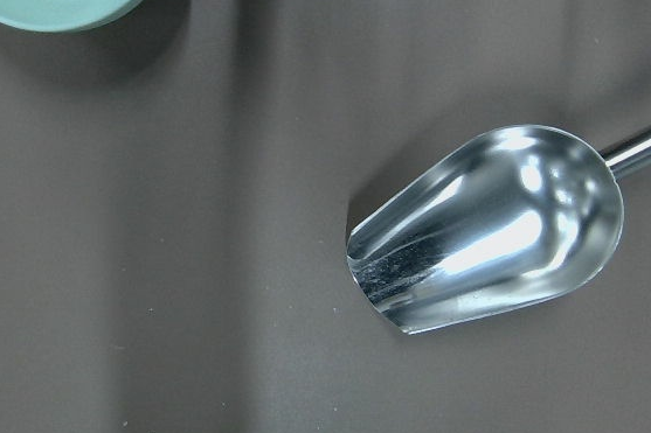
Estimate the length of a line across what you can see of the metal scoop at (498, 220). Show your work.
Actual span: about 14.8 cm
Edge pixels: (347, 262), (619, 188)
Apparent span = sqrt((619 - 347)^2 + (262 - 188)^2) = 282 px
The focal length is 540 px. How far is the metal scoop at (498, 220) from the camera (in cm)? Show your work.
Depth = focal length * actual span / apparent span = 540 * 14.8 / 282 = 28.3 cm
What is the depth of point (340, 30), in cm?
32.3
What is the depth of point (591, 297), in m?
0.322
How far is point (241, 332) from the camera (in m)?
0.334
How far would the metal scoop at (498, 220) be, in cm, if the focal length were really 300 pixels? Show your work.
Depth = focal length * actual span / apparent span = 300 * 14.8 / 282 = 15.7 cm
